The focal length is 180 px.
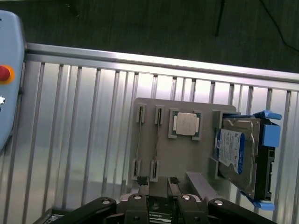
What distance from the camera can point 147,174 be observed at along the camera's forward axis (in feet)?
1.208

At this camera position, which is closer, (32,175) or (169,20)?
(32,175)

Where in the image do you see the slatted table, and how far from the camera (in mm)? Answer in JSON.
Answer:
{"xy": [70, 130], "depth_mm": 384}

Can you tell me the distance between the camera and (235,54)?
1.237m

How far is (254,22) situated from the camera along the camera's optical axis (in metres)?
1.255

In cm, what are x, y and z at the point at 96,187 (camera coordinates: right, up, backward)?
(-11.0, -15.3, -38.2)

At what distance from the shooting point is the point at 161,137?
37.1 centimetres

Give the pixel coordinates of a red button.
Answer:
[5, 74]

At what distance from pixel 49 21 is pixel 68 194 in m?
1.281

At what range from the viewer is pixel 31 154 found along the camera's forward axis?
15.16 inches

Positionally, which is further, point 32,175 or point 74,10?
point 74,10

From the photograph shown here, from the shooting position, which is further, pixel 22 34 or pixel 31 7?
pixel 31 7

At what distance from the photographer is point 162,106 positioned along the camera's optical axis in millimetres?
352

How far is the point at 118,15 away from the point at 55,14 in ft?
1.420

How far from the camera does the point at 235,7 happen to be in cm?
125.8

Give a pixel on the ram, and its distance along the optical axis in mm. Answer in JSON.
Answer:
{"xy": [140, 144], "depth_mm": 372}

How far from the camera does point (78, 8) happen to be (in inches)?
49.19

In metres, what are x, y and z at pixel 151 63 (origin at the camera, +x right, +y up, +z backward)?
(0.005, 0.106, -0.385)

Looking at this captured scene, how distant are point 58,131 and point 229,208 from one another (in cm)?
37.2

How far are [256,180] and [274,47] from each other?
1368mm

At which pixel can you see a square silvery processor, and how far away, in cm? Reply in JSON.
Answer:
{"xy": [187, 123], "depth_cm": 35.9}
